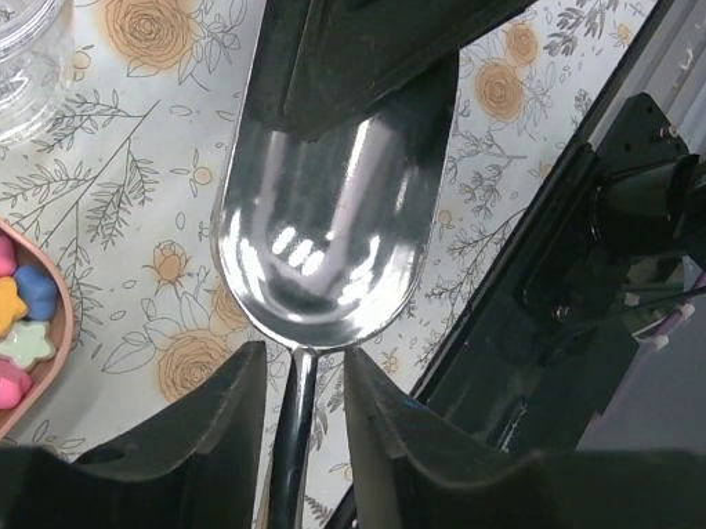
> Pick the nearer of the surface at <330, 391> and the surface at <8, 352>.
The surface at <8, 352>
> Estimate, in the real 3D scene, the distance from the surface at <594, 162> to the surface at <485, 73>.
0.105 m
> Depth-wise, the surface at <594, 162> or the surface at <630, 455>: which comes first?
The surface at <630, 455>
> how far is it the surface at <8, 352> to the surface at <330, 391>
0.158 m
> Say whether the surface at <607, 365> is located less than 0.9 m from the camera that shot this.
Yes
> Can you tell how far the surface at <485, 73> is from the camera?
0.361 m
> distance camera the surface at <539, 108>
0.382 m
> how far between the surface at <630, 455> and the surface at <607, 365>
0.400 m
